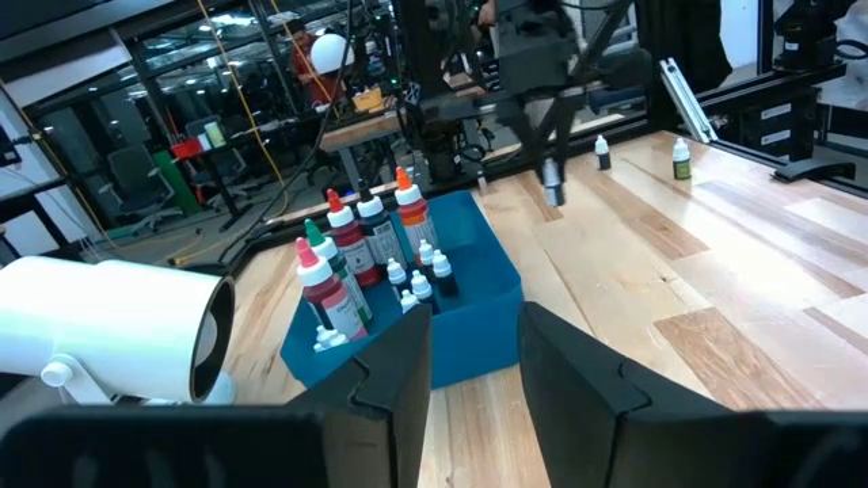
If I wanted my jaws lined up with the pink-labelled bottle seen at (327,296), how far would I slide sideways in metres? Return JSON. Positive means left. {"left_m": 0.104}
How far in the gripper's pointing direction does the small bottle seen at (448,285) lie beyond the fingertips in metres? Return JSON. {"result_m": 0.312}
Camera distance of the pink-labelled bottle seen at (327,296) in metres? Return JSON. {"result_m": 0.371}
